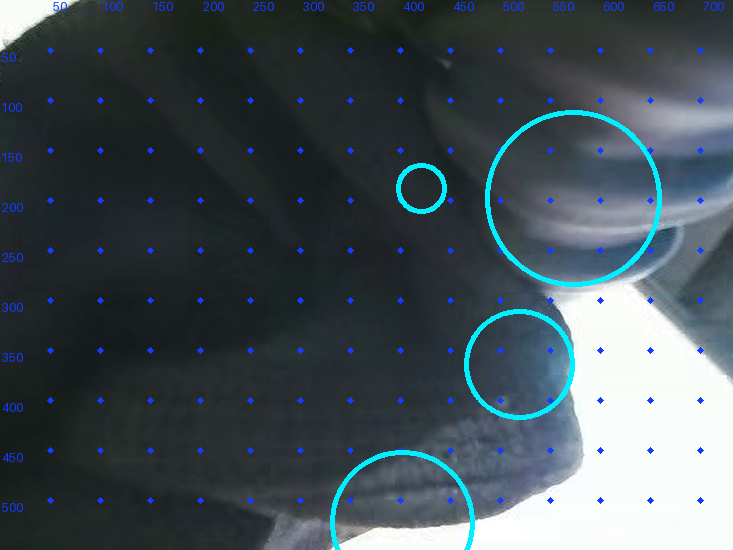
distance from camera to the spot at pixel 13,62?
2.6 in.
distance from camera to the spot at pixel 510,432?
2.4 in.
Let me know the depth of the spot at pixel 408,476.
2.2 in.
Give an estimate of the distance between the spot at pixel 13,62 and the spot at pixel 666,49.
3.6 in.
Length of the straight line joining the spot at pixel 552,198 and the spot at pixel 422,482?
1.8 in.
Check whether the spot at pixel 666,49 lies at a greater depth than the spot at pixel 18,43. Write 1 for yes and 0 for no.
0
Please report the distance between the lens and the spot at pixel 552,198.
2.4 in.
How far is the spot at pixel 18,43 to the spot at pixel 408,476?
3.6 in.
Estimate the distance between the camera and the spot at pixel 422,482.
2.2 in.
